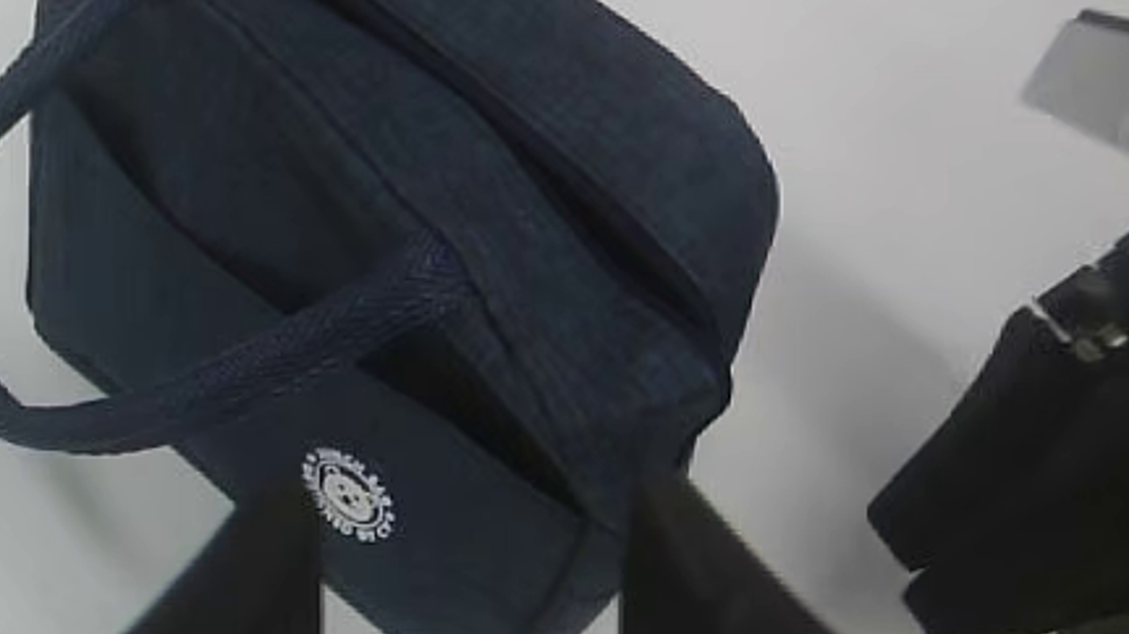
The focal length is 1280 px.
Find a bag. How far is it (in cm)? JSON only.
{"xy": [399, 166], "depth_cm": 31.1}
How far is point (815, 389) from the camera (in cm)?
49.9
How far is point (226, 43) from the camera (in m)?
0.327
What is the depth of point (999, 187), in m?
0.570
